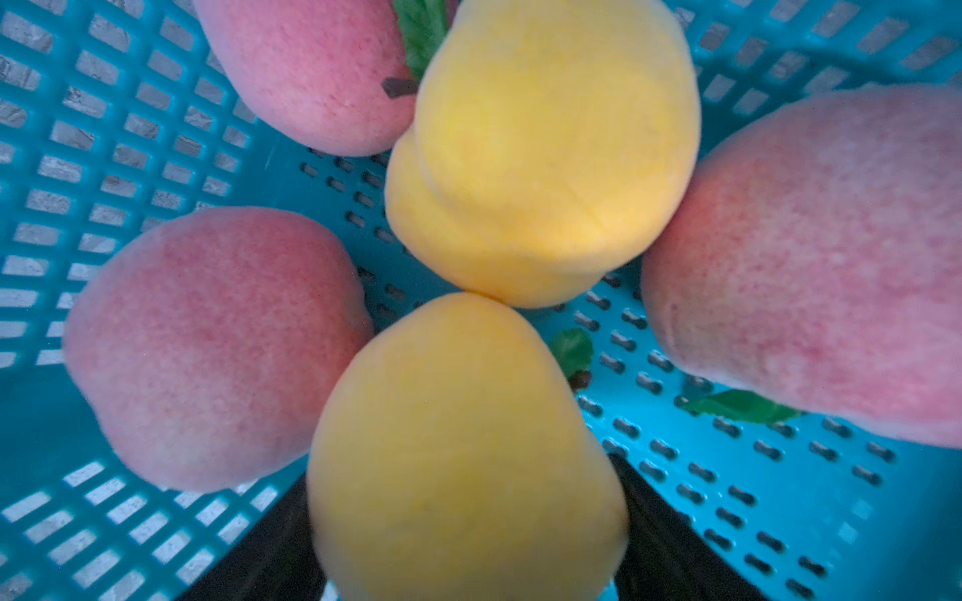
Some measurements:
1. Quick check: fingertips to the basket @ x=823, y=506, along the approach axis, how far (centimeters)? Answer in JSON.
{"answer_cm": 1.0}
2. Quick check: fingertips to the leaf @ x=419, y=28, along the approach axis, how far (centimeters)? Answer in JSON.
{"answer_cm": 3.0}
3. In the wrist-mounted camera's picture, how far above or below the tool's aim does the basket @ x=823, y=506 appear (centimeters)? Answer in JSON. Use signs: + is up.
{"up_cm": -3.1}
4. Is the basket @ x=823, y=506 sitting left or right of the fingertips? Answer in JSON.
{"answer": "right"}
